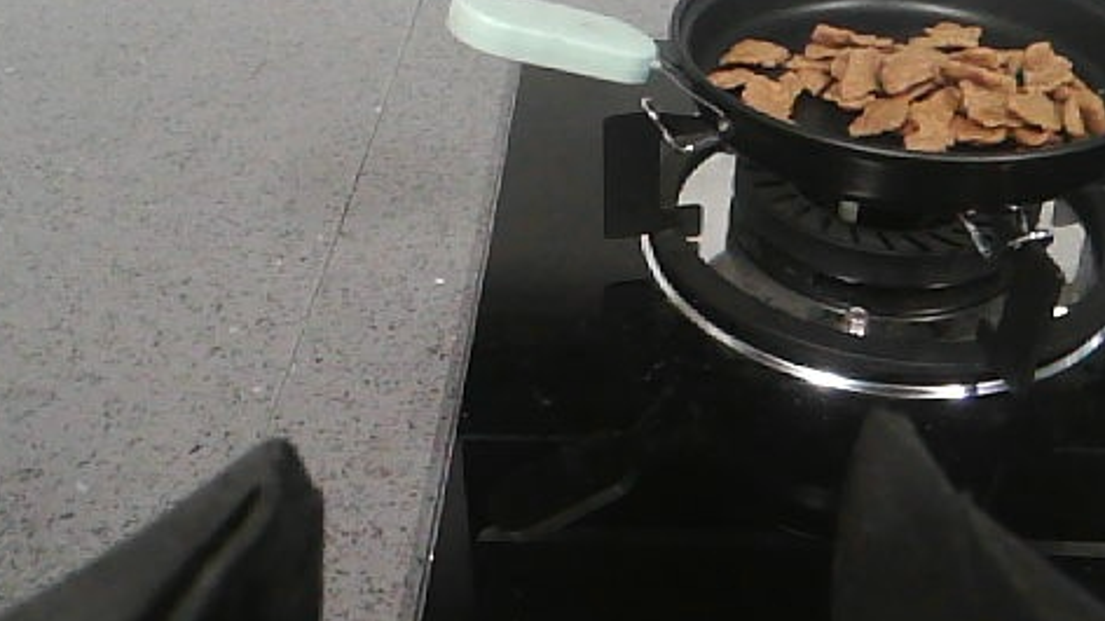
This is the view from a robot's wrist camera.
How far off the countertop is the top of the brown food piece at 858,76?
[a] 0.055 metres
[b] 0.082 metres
[b] 0.082 metres
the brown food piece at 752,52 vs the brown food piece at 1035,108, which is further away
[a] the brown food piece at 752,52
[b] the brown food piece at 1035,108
[a] the brown food piece at 752,52
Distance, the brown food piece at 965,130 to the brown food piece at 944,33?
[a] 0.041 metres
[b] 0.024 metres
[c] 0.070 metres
[c] 0.070 metres
